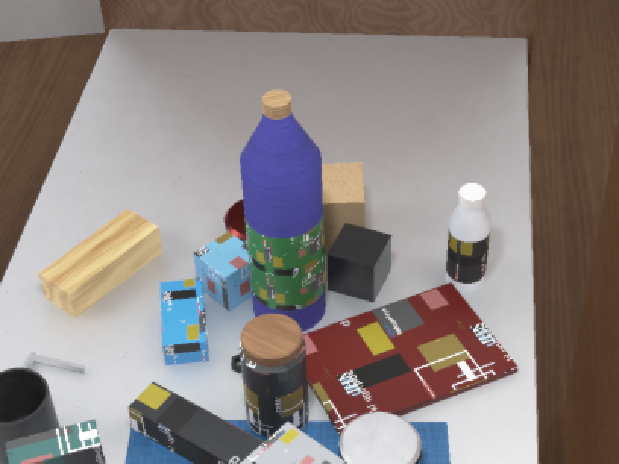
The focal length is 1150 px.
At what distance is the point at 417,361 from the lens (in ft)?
4.337

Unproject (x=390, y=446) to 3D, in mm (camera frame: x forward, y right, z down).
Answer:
(1203, 84, 223)

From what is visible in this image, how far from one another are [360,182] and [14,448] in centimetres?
57.0

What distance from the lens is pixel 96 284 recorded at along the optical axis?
1.406 metres

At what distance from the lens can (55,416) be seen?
1.236 metres

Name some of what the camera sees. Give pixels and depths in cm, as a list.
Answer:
- box (225,270): 137.0 cm

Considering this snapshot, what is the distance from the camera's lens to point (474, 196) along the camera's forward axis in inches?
52.49

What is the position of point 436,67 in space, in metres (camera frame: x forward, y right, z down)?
(1.767, 0.190, -0.248)

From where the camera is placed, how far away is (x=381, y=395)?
4.224 ft

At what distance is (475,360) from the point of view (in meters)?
1.321

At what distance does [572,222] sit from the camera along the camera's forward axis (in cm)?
286.4

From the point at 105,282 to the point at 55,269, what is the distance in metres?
0.064

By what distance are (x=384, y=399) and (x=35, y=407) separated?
390 millimetres

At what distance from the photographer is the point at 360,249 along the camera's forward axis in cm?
138.9
